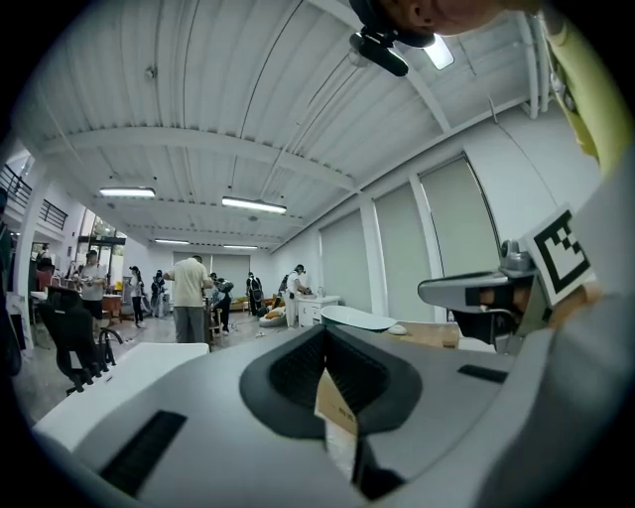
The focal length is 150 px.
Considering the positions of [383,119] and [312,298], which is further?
[312,298]

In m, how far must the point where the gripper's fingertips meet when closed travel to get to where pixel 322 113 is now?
2.038

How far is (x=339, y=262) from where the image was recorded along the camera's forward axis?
3273 millimetres

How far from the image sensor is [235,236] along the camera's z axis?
4.527 m

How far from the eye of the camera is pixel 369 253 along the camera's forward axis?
2523mm

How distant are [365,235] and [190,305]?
9.686 feet

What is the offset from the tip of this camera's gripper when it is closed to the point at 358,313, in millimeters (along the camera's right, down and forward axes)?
(642, 973, 2328)

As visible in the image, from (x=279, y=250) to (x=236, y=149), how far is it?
4.536 meters

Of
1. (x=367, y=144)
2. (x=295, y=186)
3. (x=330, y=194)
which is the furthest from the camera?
(x=330, y=194)

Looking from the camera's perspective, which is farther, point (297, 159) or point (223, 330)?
point (223, 330)

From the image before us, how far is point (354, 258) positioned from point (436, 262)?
60.17 inches

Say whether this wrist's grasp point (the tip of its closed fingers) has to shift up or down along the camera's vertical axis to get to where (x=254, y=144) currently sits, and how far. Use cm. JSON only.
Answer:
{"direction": "up", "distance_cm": 145.9}

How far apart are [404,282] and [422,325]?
74.6cm

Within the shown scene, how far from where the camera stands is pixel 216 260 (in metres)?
4.660

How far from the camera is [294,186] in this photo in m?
2.660

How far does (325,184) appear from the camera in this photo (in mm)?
2667

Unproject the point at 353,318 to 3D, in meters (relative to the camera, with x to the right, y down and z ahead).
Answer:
(0.526, 1.051, 2.260)

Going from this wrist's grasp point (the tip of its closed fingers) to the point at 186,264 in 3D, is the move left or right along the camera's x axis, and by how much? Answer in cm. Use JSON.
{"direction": "left", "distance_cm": 192.6}

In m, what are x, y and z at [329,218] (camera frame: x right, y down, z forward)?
(0.215, -0.826, 3.498)

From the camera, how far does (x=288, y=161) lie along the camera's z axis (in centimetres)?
184.8

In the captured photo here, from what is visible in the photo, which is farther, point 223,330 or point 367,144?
point 223,330

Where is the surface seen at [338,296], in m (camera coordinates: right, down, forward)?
(0.397, 0.944, 3.225)

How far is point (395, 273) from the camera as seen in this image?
2.178 m

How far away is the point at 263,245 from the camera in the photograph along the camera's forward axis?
510.7 centimetres

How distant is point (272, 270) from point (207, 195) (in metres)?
4.282

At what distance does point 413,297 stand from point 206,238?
5.458 m

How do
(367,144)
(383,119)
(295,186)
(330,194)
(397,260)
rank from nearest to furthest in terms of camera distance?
(383,119)
(367,144)
(397,260)
(295,186)
(330,194)
